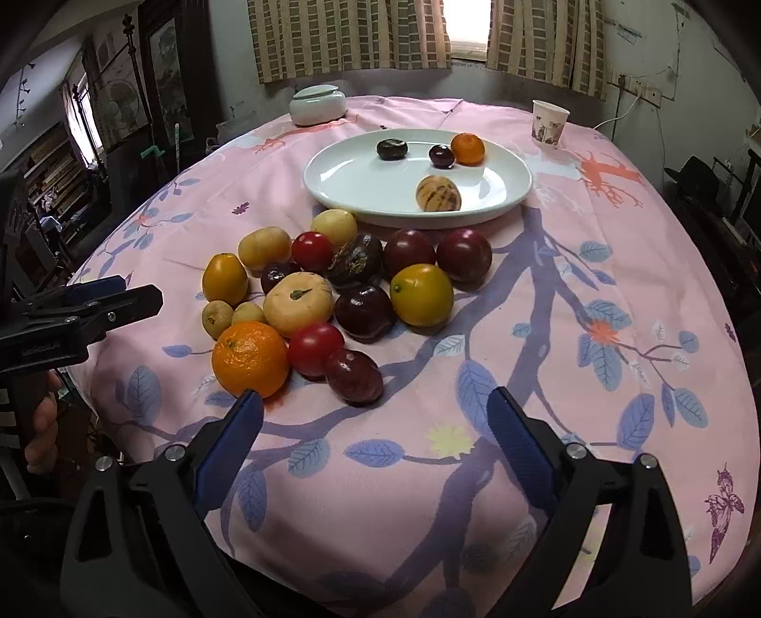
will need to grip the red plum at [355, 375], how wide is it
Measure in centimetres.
3.4
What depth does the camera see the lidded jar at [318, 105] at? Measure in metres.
0.529
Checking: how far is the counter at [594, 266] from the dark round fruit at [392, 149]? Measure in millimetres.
282
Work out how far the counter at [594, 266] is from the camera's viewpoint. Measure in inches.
8.2
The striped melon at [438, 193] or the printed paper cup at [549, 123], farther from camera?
printed paper cup
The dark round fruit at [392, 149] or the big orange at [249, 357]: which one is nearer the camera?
big orange
